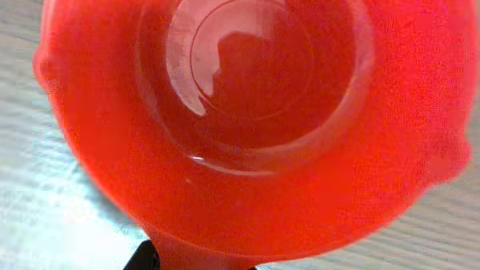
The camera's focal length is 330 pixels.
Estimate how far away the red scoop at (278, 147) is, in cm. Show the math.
Actual size ≈ 12.0 cm
Edges: (72, 147), (469, 147)
Size in the image = 469 - 72 = 397 px
Distance = focal length * actual size / size in the image = 330 * 12.0 / 397 = 10.0 cm
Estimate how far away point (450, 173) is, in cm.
10.3
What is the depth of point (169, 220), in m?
0.089
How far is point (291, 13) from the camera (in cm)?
8.5
